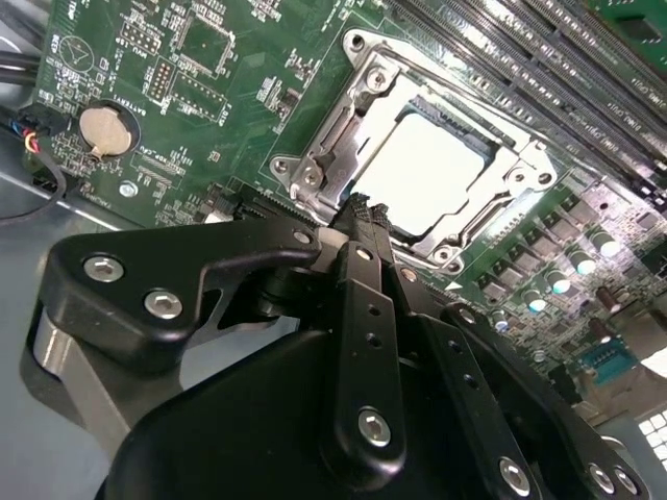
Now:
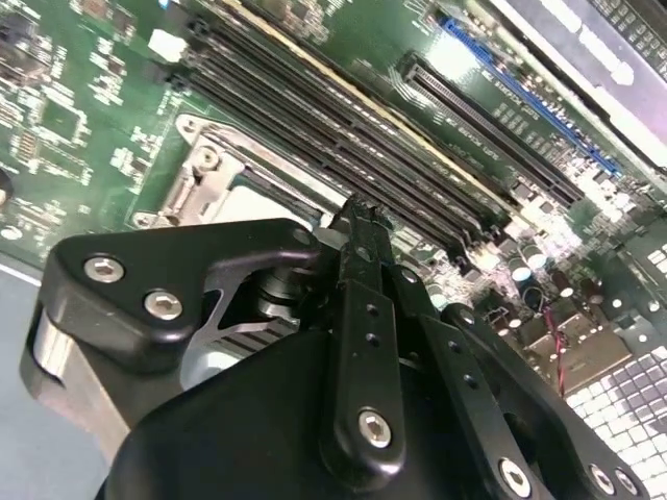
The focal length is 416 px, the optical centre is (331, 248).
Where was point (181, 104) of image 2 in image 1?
[351, 17]
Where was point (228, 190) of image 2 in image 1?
[395, 120]
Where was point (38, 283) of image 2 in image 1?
hidden
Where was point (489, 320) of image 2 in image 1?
[665, 270]
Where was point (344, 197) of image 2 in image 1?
[521, 127]
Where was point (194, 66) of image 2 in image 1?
out of view
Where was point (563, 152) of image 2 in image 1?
out of view
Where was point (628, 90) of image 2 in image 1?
out of view
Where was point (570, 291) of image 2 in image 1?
out of view
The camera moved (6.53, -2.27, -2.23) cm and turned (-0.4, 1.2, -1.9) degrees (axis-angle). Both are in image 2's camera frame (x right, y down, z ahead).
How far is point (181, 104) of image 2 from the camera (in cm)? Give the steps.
Match in image 1: (351, 17)
Lens distortion: small
Corrected for the turn = (351, 17) rotated by (0.4, -1.2, 1.9) degrees = (350, 14)
Disparity in x = 350 − 181 = 169 px
Pixels from centre = 350 − 331 = 19 px
Depth = (focal length × move right − pixels from centre × move ahead) ÷ disparity = (416 × 6.53 − 19 × (-2.23)) ÷ 169 = (2716.48 − (-42.37)) ÷ 169 = 2758.85 ÷ 169 = 16.3 cm
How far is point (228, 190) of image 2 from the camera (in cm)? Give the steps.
Match in image 1: (395, 120)
Lens distortion: small
Corrected for the turn = (395, 120) rotated by (0.4, -1.2, 1.9) degrees = (390, 119)
Disparity in x = 390 − 228 = 162 px
Pixels from centre = 390 − 331 = 59 px
Depth = (focal length × move right − pixels from centre × move ahead) ÷ disparity = (416 × 6.53 − 59 × (-2.23)) ÷ 162 = (2716.48 − (-131.57)) ÷ 162 = 2848.05 ÷ 162 = 17.6 cm
